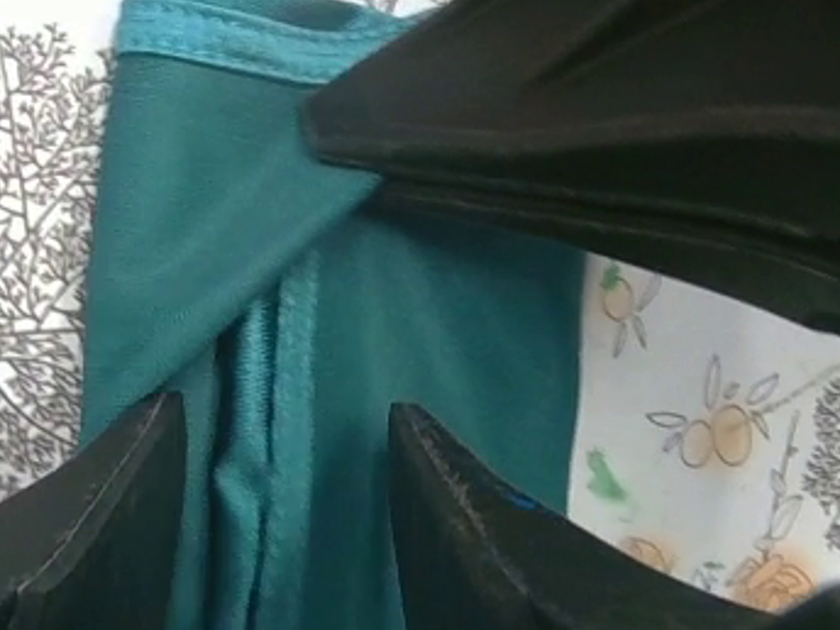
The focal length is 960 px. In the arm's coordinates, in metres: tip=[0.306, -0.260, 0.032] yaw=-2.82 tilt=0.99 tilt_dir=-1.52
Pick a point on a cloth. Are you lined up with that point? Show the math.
Cloth: pixel (252, 294)
Spot straight below the gripper: (275, 418)
Offset right in the picture ≈ -0.005 m
Offset up in the picture ≈ 0.020 m
Picture right, in the arm's axes = (cos(yaw), sin(yaw)) = (cos(-2.82), sin(-2.82)) = (-0.949, -0.316)
Picture up, in the arm's axes = (-sin(yaw), cos(yaw)) = (0.316, -0.949)
Move = offset right · picture right + offset up · picture up = -0.005 · (-0.949, -0.316) + 0.020 · (0.316, -0.949) = (0.011, -0.017) m
New position = tip + move = (0.306, -0.260) + (0.011, -0.017) = (0.317, -0.277) m
Distance to move = √(0.011² + (-0.017)²) = 0.02025 m
Lined up (within 0.02 m)? 0.02025 ≥ 0.02, so no
